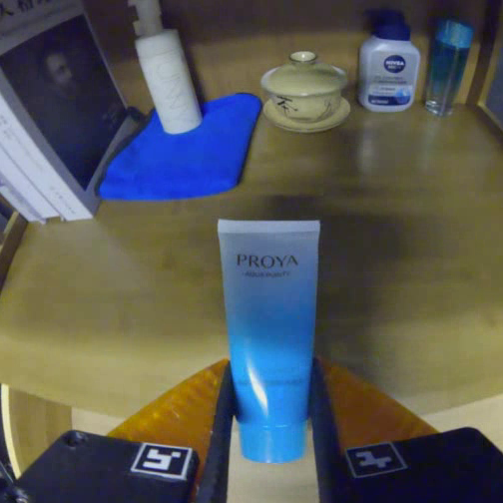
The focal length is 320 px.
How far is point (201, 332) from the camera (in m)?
0.197
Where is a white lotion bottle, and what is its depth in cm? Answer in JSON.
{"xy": [388, 67], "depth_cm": 25.4}
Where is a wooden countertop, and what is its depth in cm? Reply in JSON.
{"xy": [447, 271], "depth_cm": 20.4}
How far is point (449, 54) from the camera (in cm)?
23.0
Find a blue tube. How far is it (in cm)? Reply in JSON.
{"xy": [268, 331], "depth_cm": 12.2}
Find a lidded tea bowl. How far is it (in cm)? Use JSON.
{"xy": [304, 92], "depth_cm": 25.8}
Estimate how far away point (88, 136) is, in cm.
26.9
